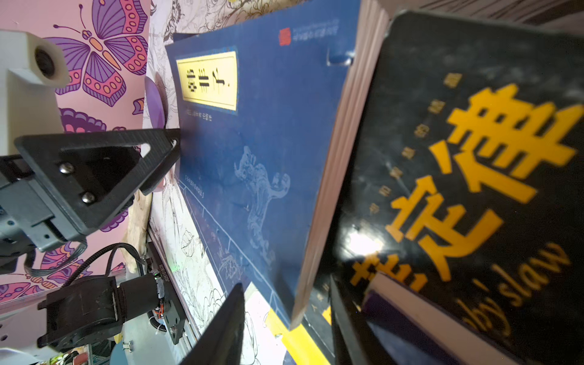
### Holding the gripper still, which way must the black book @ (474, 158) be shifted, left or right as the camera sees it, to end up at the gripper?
left

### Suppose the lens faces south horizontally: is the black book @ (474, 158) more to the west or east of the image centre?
west

